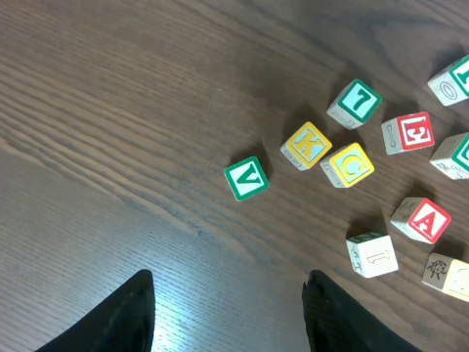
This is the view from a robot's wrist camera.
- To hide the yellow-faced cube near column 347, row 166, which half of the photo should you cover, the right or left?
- Right.
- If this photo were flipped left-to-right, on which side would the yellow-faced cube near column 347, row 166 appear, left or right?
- Left.
